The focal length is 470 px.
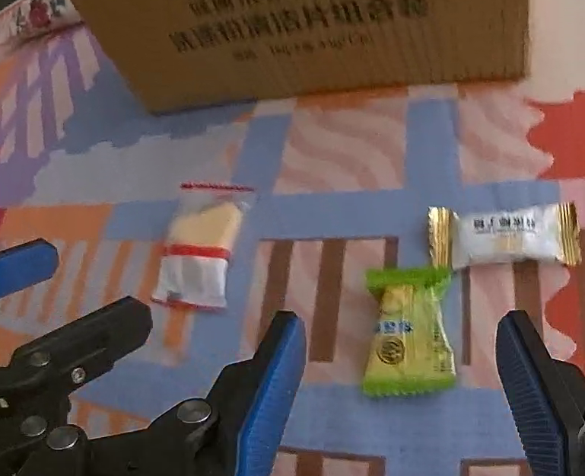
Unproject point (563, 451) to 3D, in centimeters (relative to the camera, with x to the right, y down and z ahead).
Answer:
(4.3, 3.8, 6.4)

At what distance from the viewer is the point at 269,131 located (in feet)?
0.80

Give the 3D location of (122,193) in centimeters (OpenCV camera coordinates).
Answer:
(-10.1, -2.3, 26.2)

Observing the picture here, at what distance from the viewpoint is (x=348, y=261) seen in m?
0.19

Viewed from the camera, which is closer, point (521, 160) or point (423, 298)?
point (423, 298)

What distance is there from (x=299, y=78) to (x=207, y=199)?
0.08 metres

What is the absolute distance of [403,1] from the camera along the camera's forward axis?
177 millimetres

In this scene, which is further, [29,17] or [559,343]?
[29,17]

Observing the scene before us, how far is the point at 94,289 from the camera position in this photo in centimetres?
23.2

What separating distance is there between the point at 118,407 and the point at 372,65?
0.20 meters

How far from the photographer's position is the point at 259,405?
0.283 ft

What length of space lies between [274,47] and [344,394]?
0.530ft

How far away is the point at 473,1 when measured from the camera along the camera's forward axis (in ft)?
0.55

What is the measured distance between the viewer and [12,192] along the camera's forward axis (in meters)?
0.32

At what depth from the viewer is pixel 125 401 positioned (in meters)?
0.19

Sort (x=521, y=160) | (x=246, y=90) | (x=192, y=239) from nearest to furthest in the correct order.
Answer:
(x=521, y=160) < (x=192, y=239) < (x=246, y=90)

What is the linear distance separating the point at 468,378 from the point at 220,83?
19.6 cm
